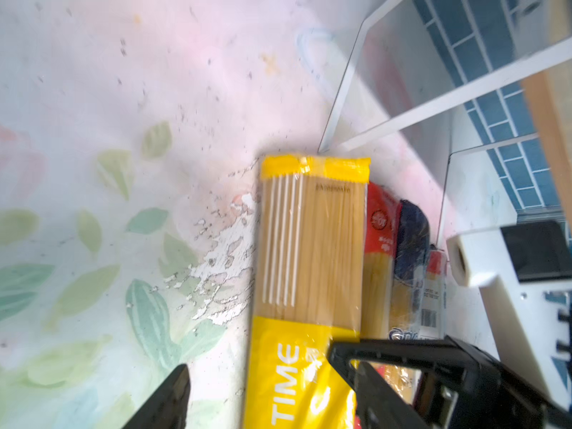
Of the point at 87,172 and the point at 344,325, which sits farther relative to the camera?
the point at 344,325

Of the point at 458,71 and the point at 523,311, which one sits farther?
the point at 458,71

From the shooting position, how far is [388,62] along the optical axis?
37.0cm

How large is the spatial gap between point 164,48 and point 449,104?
203mm

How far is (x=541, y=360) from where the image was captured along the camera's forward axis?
10.3 cm

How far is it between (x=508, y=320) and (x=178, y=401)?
143mm

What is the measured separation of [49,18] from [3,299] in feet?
0.495

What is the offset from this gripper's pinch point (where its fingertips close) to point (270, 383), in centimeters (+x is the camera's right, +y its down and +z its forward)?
(-0.6, 5.8, 7.4)

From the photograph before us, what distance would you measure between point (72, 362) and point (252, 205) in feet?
0.494

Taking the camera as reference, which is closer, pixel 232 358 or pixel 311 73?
pixel 232 358

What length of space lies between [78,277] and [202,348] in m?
0.092

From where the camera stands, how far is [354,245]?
18.5 cm

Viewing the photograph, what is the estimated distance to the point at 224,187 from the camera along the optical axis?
0.194 metres

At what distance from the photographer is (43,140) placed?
0.130 meters

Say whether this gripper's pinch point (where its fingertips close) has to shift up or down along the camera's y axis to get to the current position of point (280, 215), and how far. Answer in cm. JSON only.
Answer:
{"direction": "up", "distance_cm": 5.5}

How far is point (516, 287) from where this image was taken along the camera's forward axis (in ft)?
0.366

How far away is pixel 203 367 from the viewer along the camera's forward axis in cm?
16.8

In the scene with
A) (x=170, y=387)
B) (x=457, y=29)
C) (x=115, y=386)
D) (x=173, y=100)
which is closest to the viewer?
(x=170, y=387)

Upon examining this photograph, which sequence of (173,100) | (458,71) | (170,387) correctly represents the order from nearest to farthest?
(170,387), (173,100), (458,71)

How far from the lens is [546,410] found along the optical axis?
95mm

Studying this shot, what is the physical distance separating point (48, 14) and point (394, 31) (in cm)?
41.6

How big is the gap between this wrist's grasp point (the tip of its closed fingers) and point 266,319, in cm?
8.6

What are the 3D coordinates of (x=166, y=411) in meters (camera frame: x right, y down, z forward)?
(-0.035, 0.055, 0.066)

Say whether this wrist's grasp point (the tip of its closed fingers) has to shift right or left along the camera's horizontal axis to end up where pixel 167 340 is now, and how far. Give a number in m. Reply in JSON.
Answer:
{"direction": "left", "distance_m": 0.076}

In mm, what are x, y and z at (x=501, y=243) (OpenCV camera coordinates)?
(101, 13, 119)

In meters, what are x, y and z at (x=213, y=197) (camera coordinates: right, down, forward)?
(-0.058, -0.012, 0.188)

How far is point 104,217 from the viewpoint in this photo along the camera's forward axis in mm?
143
